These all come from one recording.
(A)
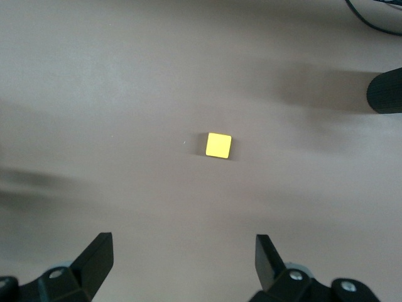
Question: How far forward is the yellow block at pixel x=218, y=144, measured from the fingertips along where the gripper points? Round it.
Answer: About 38 cm.

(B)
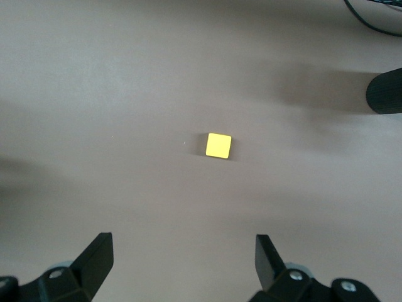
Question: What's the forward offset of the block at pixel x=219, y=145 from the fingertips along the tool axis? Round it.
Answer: About 38 cm.

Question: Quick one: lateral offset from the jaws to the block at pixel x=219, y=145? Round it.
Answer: Right 5 cm.

